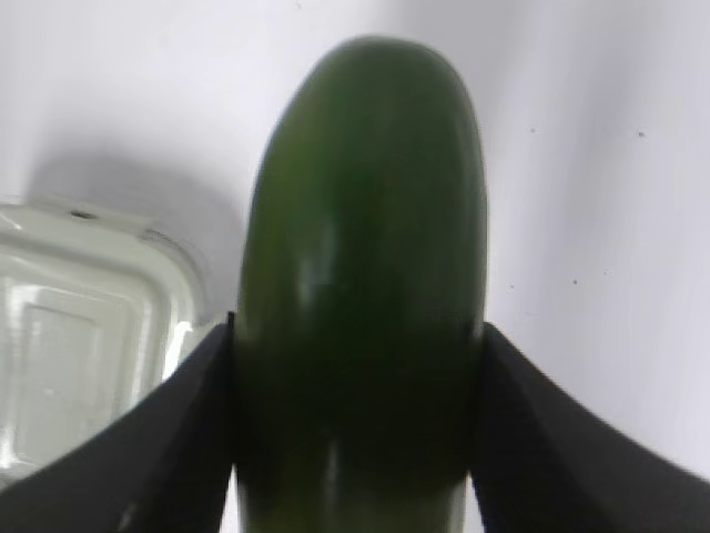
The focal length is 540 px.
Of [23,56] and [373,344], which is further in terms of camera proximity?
[23,56]

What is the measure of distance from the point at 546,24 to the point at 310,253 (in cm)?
19.2

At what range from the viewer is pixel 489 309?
0.871 feet

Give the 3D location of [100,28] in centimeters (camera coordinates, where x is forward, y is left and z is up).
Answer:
(24.7, 11.6, 9.8)

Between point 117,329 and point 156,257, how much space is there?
3.5 cm

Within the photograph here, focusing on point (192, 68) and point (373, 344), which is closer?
point (373, 344)

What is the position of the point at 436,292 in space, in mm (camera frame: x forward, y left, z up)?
(96, -14, -8)

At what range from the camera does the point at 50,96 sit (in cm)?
25.6

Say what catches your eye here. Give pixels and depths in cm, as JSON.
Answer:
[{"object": "cucumber", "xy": [359, 278], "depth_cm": 9.3}]

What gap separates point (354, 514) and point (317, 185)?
0.06 metres

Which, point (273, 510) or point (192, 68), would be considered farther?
point (192, 68)

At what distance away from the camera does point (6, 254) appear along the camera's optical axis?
0.21 meters

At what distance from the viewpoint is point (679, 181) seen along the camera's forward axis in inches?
9.67

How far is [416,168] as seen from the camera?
0.09 m

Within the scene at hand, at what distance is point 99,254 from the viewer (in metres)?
0.21

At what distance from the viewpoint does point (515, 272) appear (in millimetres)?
260

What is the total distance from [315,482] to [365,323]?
3.2 centimetres

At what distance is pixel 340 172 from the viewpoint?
3.65 inches
